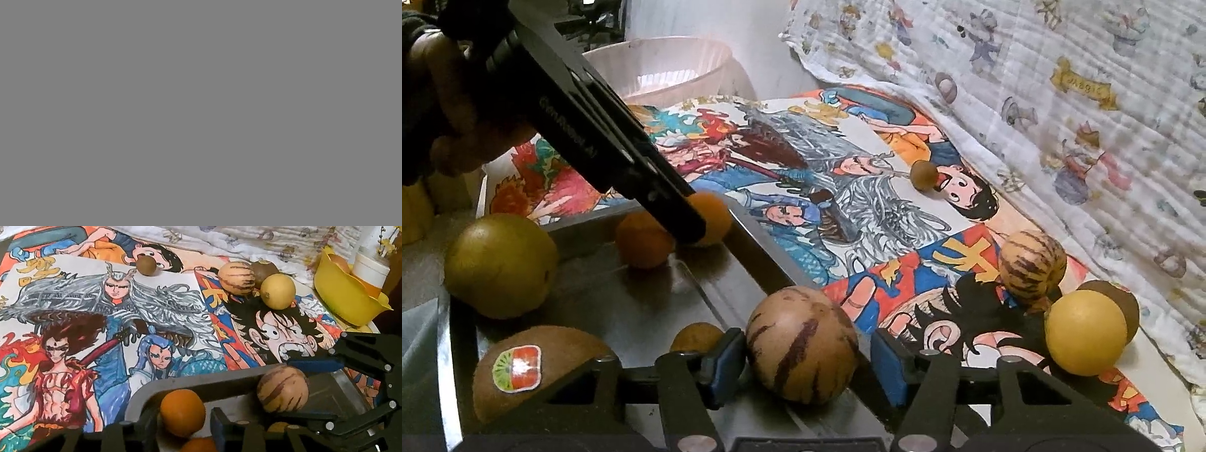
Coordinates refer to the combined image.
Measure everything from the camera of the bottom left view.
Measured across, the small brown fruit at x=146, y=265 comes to 2.8 centimeters.
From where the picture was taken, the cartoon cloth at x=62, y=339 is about 18.4 centimeters away.
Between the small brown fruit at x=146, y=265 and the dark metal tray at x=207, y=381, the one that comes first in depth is the dark metal tray.
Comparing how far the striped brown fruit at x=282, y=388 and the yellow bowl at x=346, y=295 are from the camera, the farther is the yellow bowl.
